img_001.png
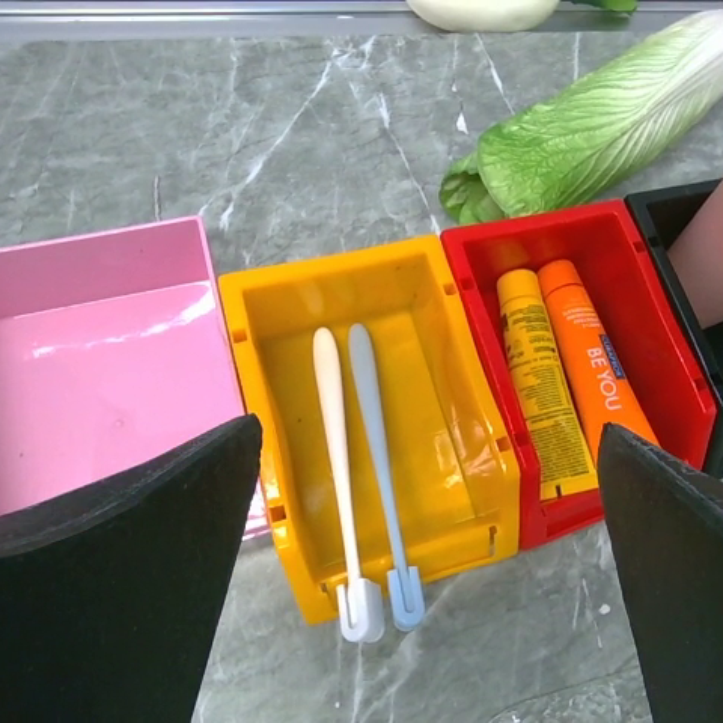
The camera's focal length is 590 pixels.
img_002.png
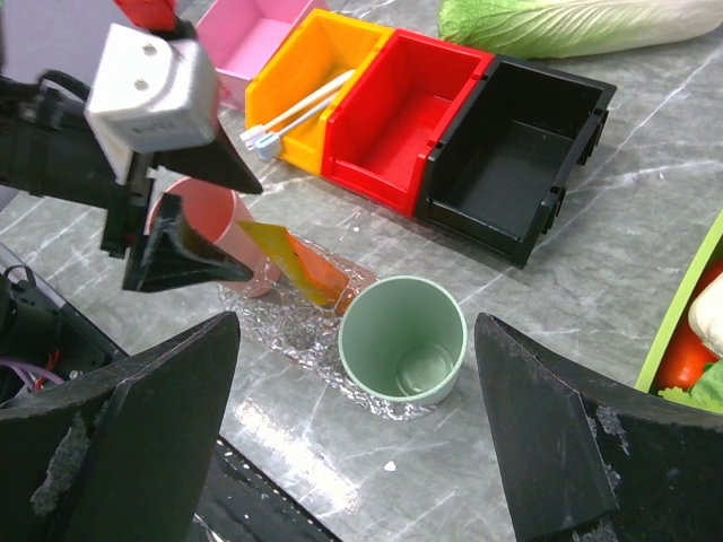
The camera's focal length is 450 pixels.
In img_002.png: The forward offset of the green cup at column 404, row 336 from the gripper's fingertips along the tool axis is 12.5 cm.
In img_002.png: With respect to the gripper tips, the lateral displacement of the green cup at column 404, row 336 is 3.5 cm right.
